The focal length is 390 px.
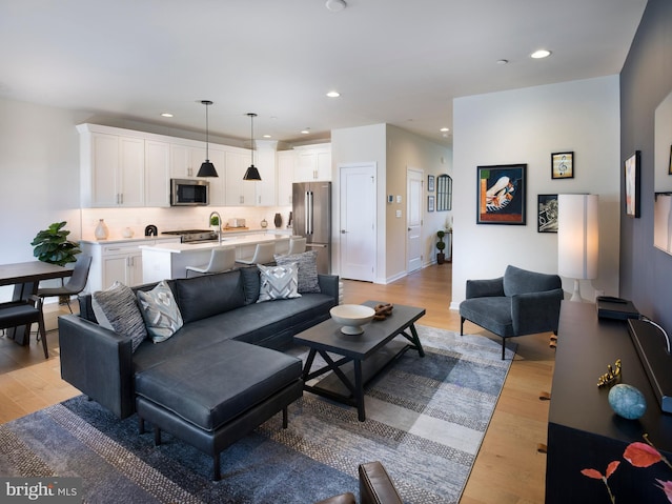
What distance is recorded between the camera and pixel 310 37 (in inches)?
128

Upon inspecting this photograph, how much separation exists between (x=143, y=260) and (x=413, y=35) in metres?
4.06

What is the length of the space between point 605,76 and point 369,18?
2.95 meters

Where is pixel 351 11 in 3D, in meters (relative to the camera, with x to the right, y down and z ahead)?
(0.12, -1.75, 2.82)

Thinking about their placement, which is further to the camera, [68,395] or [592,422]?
[68,395]

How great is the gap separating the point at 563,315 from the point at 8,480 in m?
3.29

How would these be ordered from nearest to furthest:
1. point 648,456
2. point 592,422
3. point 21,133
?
point 648,456 < point 592,422 < point 21,133

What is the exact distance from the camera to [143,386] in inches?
88.9

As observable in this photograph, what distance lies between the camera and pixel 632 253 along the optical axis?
3.42 metres

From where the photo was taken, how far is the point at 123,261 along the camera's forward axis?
580 cm

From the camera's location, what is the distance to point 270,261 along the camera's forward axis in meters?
4.74

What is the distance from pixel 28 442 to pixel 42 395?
72cm

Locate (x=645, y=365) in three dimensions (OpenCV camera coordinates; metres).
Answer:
(1.30, 0.48, 1.63)

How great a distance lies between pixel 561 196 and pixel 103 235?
6.11m

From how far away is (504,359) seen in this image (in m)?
3.57

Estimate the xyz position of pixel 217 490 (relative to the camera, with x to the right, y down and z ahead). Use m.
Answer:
(-0.59, 1.19, 1.93)

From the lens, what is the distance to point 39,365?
3453 mm

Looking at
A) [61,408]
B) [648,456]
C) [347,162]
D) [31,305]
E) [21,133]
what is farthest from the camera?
[347,162]

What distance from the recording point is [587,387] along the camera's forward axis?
1.48 meters

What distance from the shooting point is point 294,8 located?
2788 millimetres

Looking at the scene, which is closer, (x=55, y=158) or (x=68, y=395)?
(x=68, y=395)

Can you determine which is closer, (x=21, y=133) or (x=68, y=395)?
(x=68, y=395)

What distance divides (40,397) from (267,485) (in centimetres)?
208
